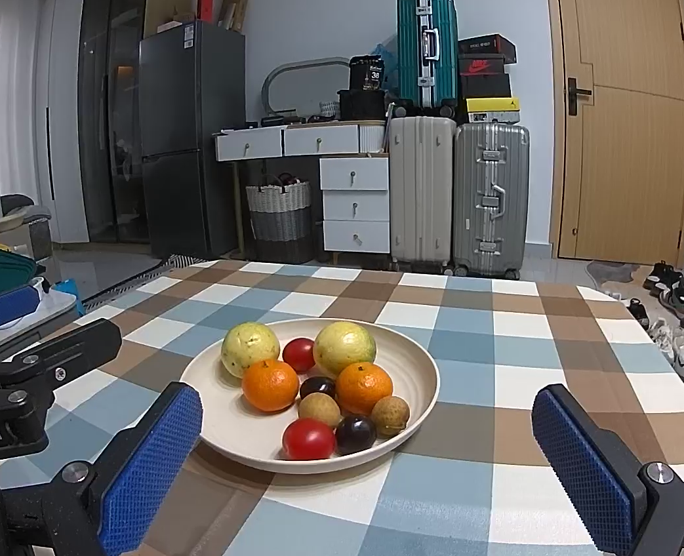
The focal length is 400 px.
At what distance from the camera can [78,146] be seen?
256.2cm

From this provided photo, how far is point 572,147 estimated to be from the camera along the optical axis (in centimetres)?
194.4

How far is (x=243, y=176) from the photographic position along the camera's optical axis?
2304 millimetres

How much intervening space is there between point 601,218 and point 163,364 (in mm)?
2414

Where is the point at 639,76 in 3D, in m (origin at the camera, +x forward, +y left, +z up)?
(1.636, -1.700, 1.178)

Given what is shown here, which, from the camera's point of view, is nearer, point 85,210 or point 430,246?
point 430,246

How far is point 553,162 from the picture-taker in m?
2.014

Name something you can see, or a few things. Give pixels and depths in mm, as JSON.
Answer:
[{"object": "cream plate", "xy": [414, 366], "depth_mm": 326}, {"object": "dark plum", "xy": [317, 387], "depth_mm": 287}, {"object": "wooden door", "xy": [620, 98], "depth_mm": 1732}, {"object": "red tomato", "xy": [309, 440], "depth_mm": 226}, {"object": "grey fridge", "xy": [191, 136], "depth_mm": 2099}, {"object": "table", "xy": [479, 543], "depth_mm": 170}]

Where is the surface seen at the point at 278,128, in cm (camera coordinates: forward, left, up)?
(193.9, 33.1, 76.0)

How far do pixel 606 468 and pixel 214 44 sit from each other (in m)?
2.563

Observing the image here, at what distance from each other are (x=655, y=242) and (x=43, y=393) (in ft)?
8.962

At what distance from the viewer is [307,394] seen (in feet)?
0.934

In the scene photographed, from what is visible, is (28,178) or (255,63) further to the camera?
(28,178)

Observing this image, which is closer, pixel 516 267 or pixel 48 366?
pixel 48 366

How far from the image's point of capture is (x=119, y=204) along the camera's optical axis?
263.6 cm

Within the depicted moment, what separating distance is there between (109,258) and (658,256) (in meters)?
3.707

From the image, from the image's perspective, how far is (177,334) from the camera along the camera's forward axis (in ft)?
1.392

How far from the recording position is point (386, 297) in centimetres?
51.7
